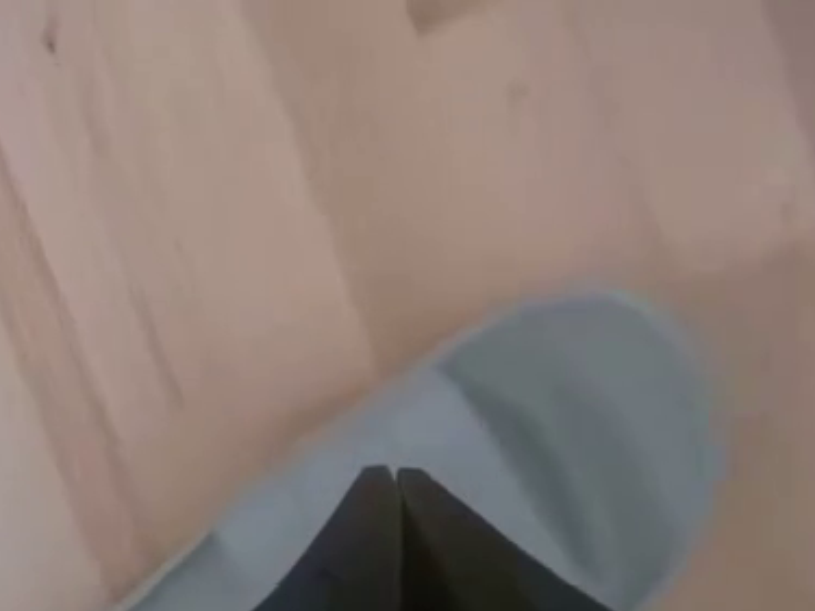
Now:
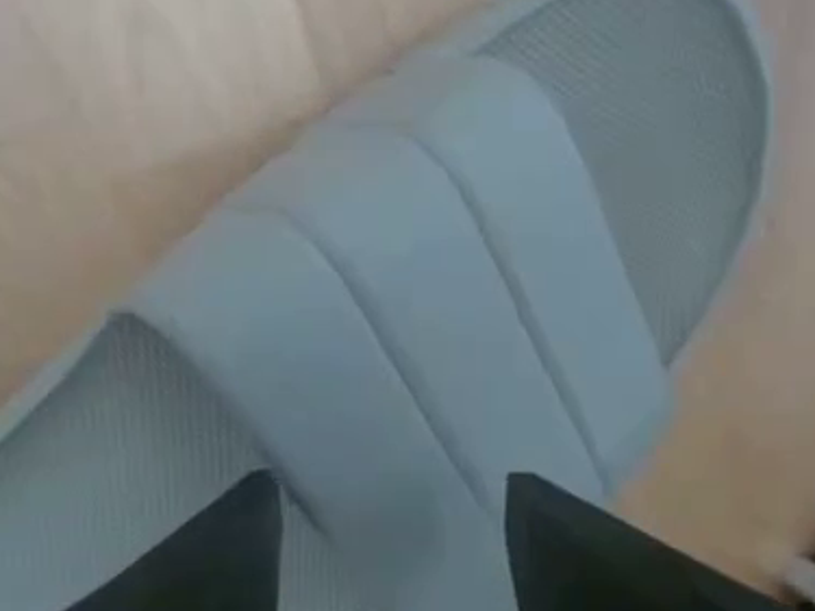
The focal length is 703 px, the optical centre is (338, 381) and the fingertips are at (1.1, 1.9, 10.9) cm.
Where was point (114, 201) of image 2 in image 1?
[251, 435]
